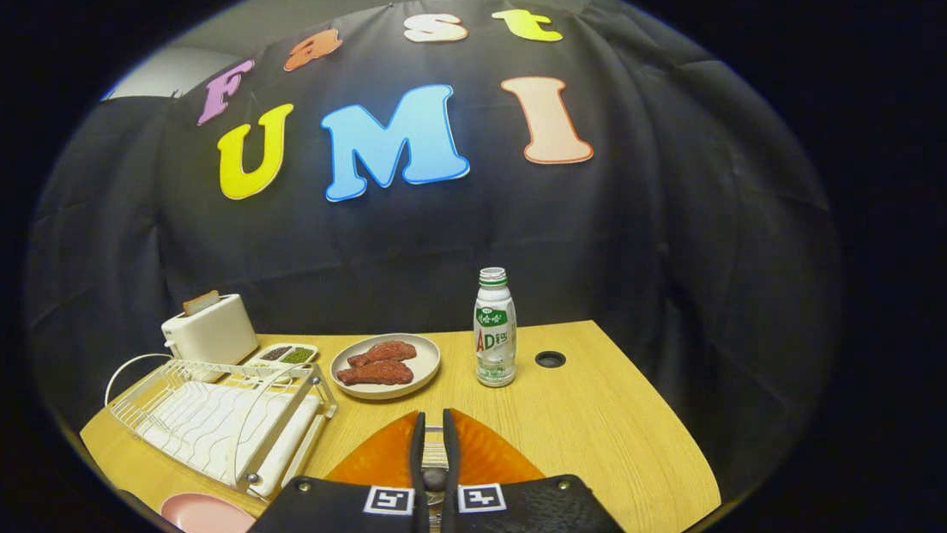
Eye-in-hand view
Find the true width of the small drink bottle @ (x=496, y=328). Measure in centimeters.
around 6 cm

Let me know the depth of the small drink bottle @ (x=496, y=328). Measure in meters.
around 0.37 m

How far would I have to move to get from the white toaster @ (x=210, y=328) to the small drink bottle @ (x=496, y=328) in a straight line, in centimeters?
around 57 cm

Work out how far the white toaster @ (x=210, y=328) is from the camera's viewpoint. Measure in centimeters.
around 45 cm

